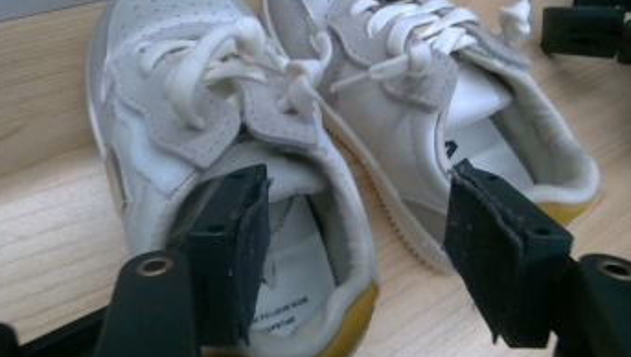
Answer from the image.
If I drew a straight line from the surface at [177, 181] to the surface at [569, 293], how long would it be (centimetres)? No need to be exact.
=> The surface at [177, 181] and the surface at [569, 293] are 8 centimetres apart.
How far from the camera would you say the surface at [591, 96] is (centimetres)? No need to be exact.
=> In camera coordinates, the surface at [591, 96] has a depth of 23 centimetres.
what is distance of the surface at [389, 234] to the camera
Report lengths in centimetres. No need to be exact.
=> From the viewpoint of this photo, the surface at [389, 234] is 17 centimetres away.
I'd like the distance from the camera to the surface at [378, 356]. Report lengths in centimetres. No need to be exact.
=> The distance between the camera and the surface at [378, 356] comes out to 15 centimetres.
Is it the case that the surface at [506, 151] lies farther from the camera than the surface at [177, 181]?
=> yes
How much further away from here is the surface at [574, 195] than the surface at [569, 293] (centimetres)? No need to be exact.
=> Along the viewing axis, the surface at [574, 195] lies beyond the surface at [569, 293] by 7 centimetres.
